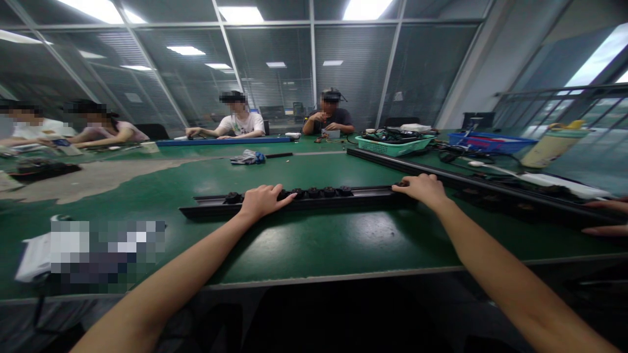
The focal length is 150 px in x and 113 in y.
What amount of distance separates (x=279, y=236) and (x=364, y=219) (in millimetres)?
209

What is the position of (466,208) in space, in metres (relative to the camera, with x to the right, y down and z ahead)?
(0.414, 0.098, 0.421)

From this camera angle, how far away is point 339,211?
395 mm

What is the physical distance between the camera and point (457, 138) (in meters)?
0.962

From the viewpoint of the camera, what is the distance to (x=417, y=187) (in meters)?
0.345

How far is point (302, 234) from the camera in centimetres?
34.3

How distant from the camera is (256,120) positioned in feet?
5.395

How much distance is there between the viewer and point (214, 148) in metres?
1.294

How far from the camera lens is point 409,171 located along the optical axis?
0.622 metres

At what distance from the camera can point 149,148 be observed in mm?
1058

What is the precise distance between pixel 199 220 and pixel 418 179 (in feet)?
1.880

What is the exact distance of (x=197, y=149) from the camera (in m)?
1.268

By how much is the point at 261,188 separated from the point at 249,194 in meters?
0.034

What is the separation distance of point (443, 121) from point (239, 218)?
3691mm

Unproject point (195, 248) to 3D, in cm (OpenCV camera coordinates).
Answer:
(-19.2, 14.2, 24.3)

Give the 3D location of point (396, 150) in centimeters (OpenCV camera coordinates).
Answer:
(41.0, -21.1, 78.5)
